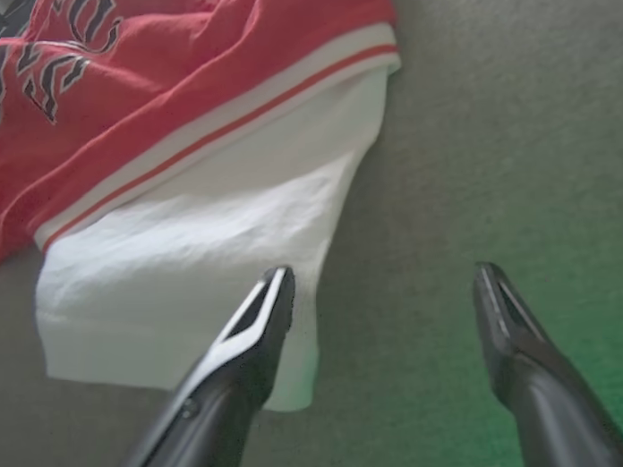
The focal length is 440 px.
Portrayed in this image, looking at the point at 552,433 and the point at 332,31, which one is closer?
the point at 552,433

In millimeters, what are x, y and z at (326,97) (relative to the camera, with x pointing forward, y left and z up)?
(163, -6, 50)

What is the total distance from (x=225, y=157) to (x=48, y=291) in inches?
2.86

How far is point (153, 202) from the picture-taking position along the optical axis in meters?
0.178

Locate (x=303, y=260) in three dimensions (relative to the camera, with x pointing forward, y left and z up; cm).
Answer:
(12.1, 0.2, -0.7)

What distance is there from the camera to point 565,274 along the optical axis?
0.109m

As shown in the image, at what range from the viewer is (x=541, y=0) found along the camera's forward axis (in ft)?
0.432

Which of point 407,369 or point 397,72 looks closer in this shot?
point 407,369

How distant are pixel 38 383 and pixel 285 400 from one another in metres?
0.132

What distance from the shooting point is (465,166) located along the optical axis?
129mm

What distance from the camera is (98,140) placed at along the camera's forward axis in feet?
0.652

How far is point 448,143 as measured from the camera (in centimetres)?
13.4

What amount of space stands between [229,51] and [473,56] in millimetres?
90

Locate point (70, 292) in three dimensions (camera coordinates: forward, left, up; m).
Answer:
(0.144, 0.071, -0.017)

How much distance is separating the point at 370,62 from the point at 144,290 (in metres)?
0.103

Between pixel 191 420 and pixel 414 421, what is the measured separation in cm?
7.2

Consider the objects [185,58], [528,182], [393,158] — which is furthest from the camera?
[185,58]

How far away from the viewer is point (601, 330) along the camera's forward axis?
10.3 cm

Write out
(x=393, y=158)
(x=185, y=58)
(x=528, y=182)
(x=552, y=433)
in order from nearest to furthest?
(x=552, y=433) → (x=528, y=182) → (x=393, y=158) → (x=185, y=58)

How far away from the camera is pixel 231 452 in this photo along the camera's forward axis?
77 millimetres

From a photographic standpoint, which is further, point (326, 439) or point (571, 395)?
point (326, 439)

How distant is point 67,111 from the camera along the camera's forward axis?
0.236 m
